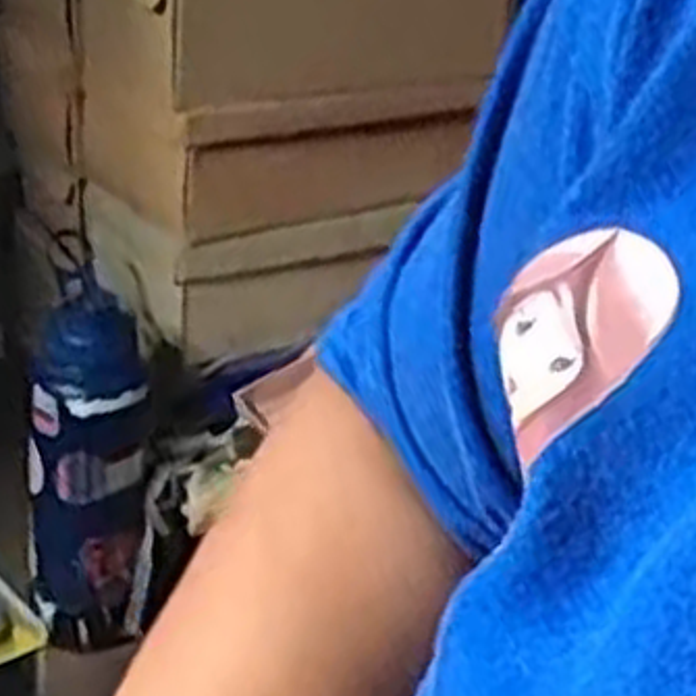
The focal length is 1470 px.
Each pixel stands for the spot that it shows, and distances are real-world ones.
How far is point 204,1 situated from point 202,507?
1.255ft

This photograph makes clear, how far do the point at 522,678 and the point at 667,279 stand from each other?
0.064 meters

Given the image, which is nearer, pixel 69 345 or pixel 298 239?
pixel 69 345

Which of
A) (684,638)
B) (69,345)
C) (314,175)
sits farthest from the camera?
(314,175)

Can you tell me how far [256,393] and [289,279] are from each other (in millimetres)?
100

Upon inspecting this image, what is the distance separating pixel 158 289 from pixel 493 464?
37.42 inches

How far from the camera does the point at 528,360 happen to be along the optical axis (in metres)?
0.228

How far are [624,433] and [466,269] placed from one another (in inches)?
4.37

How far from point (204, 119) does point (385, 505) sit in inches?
31.04

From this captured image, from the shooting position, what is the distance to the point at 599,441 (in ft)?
0.681

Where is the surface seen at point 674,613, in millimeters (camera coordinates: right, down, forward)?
(41, 34, 187)

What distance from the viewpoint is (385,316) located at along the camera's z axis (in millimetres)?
360

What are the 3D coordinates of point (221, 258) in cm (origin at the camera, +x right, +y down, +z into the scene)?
(-10.0, -7.0, 115.2)

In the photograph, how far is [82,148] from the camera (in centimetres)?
120.2

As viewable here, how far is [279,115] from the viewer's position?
3.739 feet

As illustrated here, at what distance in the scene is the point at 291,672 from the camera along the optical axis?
33.6cm

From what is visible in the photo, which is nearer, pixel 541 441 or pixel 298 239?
pixel 541 441

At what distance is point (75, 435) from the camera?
1.077 metres

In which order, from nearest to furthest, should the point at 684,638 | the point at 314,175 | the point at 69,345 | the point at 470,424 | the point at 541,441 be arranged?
the point at 684,638 < the point at 541,441 < the point at 470,424 < the point at 69,345 < the point at 314,175

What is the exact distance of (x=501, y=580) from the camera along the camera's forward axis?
0.687ft

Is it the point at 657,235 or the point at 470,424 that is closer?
the point at 657,235

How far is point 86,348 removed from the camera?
106.2 cm

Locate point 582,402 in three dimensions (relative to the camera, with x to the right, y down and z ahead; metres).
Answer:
(0.034, 0.008, 0.213)
